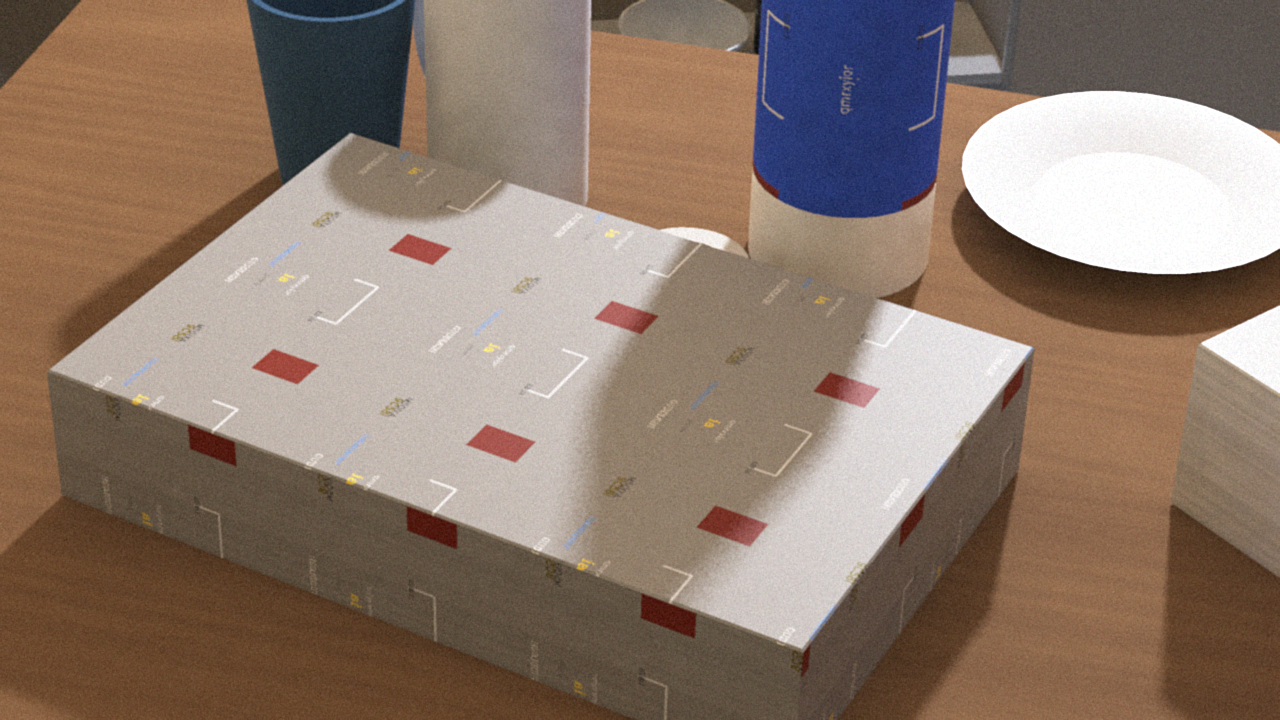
From the plate @ (1129,181), how far is the box @ (549,436)? (Unit: centimetres)
Best guess: 36.7cm.
Is the plate @ (1129,181) at less than 200cm from the camera?
Yes.
Say the depth of the box @ (549,436). (Unit: centimetres)
The camera is 95.4cm from the box @ (549,436).
Which sits closer to the camera, point (31,212) or point (605,567), in this frame?
point (605,567)
Depth of point (4,227) from the viewer? (Unit: centimetres)
The depth is 116.0cm.
